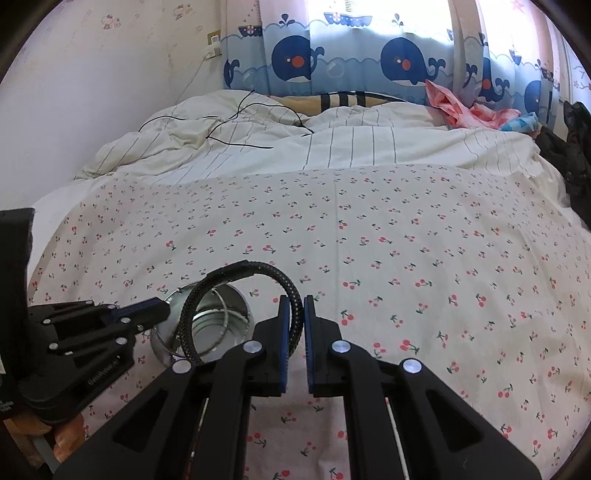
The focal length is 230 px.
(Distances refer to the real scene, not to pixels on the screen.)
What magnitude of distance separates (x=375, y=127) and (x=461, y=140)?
0.26m

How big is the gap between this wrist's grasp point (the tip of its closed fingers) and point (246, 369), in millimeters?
62

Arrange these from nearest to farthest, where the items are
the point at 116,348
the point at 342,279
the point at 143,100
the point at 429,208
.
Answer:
the point at 116,348, the point at 342,279, the point at 429,208, the point at 143,100

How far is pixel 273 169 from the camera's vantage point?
51.8cm

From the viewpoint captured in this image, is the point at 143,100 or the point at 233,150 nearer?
the point at 233,150

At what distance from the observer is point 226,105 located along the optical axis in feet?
2.55

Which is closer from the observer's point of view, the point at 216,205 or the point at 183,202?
the point at 216,205

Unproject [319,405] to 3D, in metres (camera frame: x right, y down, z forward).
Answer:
(0.018, 0.126, 0.150)

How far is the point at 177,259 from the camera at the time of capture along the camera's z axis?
307mm

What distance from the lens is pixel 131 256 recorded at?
0.31 metres

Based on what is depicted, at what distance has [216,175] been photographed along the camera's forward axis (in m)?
0.53

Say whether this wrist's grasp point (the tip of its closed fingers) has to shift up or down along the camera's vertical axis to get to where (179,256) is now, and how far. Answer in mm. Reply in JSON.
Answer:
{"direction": "up", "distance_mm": 24}

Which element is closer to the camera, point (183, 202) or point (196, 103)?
point (183, 202)

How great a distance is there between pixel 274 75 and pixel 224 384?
42.62 inches

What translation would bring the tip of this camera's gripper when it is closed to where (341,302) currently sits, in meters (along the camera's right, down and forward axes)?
(0.045, 0.019, 0.094)

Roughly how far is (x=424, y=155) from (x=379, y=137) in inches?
5.06

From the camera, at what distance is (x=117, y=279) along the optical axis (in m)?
0.28

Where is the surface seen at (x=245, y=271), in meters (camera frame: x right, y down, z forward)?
(-0.031, 0.014, 0.136)

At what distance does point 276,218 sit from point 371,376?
1.028 ft

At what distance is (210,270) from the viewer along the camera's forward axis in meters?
0.28

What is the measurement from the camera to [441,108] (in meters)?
0.59

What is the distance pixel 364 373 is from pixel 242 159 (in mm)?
592

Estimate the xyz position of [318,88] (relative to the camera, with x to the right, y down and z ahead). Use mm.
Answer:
(96, -690, 803)

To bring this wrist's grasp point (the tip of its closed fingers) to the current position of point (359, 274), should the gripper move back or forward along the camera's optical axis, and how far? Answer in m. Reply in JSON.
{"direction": "forward", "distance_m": 0.119}

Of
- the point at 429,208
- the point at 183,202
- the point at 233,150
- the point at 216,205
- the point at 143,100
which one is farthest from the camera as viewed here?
the point at 143,100

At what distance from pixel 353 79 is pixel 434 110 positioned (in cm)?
36.1

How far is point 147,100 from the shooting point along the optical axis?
715 mm
